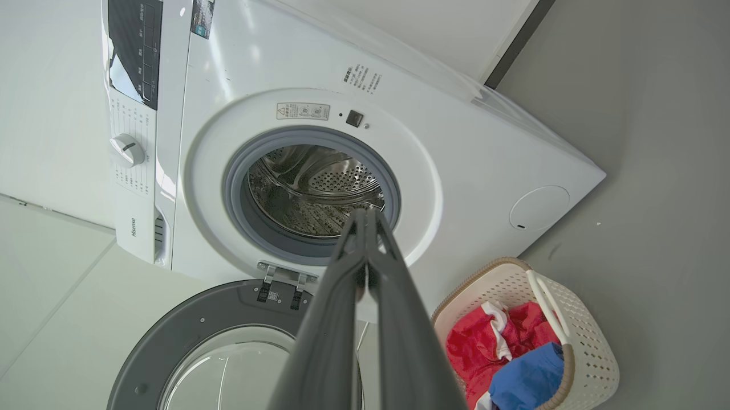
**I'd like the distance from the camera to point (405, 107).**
41 centimetres.

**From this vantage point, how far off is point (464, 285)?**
About 57 centimetres.

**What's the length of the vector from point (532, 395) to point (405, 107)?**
That's roughly 44 centimetres.

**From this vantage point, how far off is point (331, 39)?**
36 centimetres or so.

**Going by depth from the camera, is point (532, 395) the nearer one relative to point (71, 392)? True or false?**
True

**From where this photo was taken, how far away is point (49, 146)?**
Maybe 105 centimetres.

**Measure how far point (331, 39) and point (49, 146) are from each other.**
~138 centimetres

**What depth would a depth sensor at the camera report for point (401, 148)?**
48 centimetres.

